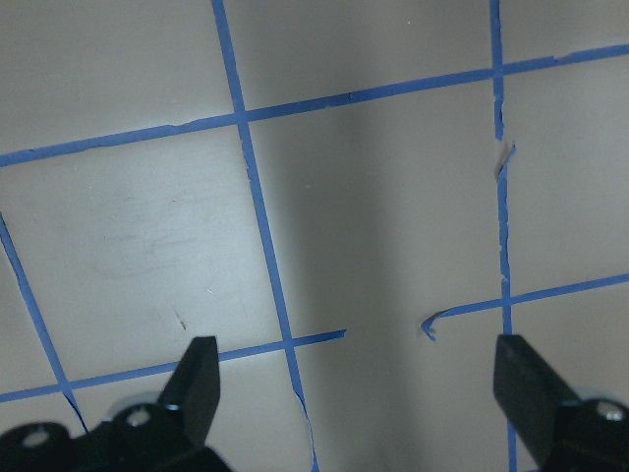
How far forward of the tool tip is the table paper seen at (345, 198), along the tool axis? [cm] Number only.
30.0

